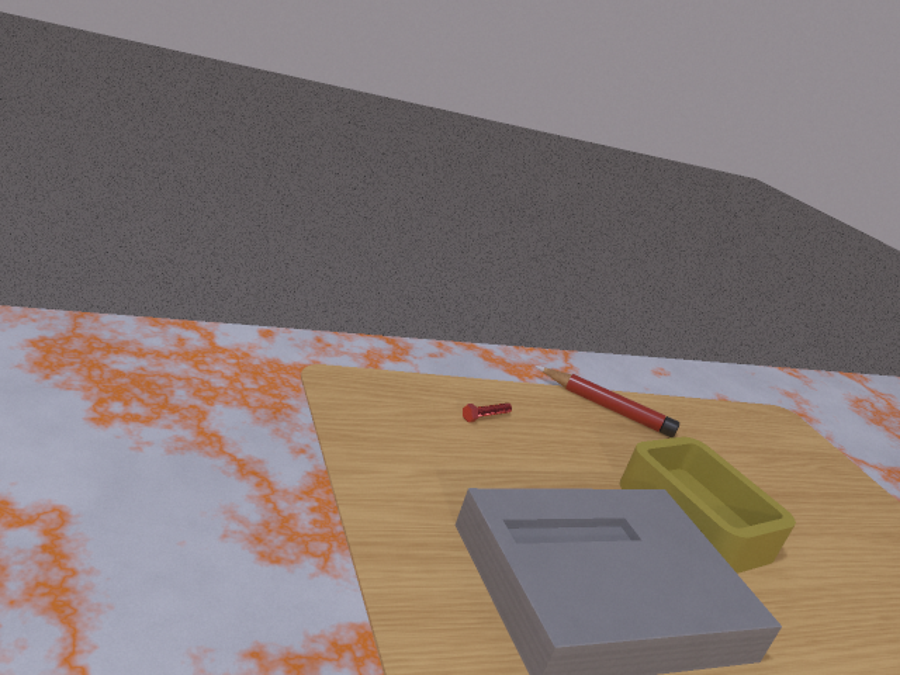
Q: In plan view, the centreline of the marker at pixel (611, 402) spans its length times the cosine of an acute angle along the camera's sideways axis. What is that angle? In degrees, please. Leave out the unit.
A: 24
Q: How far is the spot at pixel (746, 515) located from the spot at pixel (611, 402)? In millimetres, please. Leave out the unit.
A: 113
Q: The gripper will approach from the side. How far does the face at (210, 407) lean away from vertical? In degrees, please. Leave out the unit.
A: 90
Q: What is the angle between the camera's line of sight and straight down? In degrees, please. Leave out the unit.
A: 66
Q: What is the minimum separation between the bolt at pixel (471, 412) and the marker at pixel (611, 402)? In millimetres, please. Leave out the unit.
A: 63
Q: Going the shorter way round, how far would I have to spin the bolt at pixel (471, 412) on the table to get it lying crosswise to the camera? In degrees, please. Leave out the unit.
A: 36
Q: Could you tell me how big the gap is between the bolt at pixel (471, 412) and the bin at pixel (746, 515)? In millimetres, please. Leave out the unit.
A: 73
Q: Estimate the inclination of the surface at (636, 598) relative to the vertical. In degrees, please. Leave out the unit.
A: 90
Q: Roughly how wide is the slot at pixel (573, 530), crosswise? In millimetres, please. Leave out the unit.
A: 15
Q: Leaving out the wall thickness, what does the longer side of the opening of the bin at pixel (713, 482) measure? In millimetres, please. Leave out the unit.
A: 65
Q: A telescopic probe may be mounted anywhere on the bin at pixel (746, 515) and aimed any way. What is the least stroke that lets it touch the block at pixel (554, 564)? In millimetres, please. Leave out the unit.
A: 4
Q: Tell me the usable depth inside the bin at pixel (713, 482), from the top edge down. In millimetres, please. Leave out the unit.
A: 18
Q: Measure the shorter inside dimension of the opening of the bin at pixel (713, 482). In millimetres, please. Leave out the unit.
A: 43
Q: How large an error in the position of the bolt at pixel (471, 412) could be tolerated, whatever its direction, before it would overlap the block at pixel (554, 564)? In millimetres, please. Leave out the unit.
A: 82
